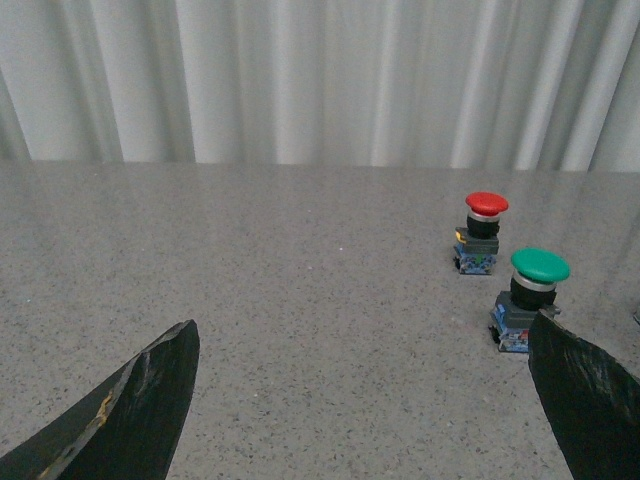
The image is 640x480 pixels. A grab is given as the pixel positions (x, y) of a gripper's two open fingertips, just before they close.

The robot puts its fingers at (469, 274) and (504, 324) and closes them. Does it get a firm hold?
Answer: No

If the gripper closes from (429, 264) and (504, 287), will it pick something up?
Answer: No

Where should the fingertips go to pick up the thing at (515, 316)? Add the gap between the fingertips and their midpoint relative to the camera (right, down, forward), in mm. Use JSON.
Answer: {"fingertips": [[489, 282], [574, 309]], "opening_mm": 59, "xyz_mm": [155, 36, 293]}

